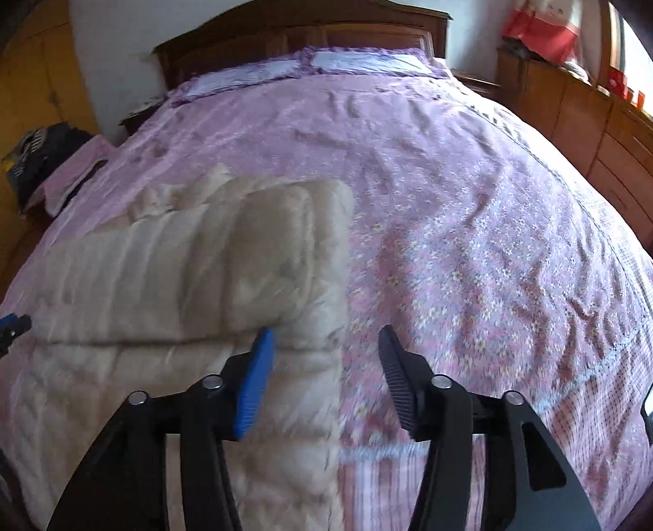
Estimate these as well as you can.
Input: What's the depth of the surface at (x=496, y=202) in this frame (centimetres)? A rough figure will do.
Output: 28 cm, roughly.
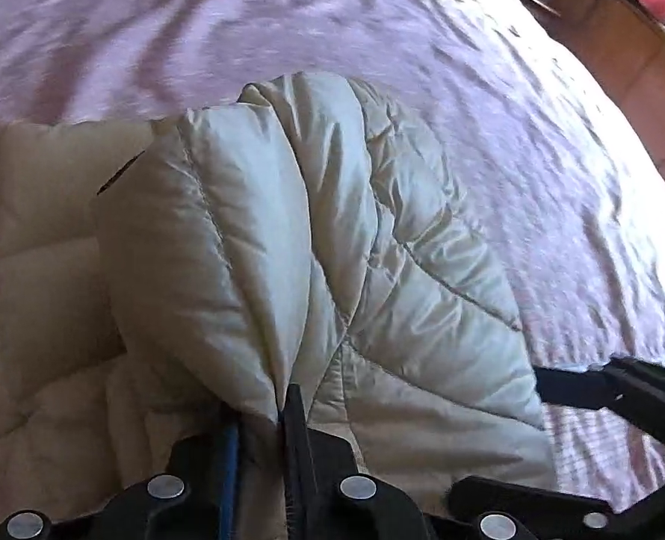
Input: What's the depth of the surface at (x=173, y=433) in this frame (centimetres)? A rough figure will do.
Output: 10 cm, roughly.
